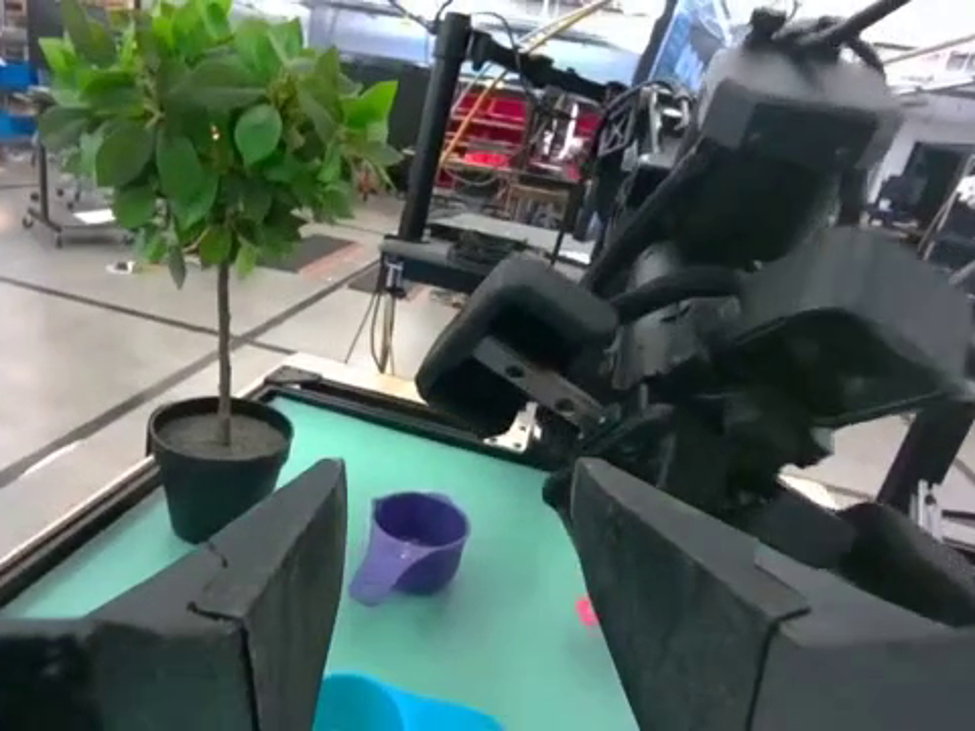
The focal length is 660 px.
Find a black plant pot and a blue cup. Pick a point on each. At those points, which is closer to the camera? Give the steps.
Black plant pot: at (218, 478), depth ≈ 52.1 cm
Blue cup: at (366, 703), depth ≈ 40.5 cm
Compare the depths: 40.5 < 52.1
Answer: blue cup
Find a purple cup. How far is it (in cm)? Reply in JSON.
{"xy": [417, 524], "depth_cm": 58.9}
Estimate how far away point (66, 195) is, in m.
4.85
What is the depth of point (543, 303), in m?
0.19
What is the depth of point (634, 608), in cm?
8.3
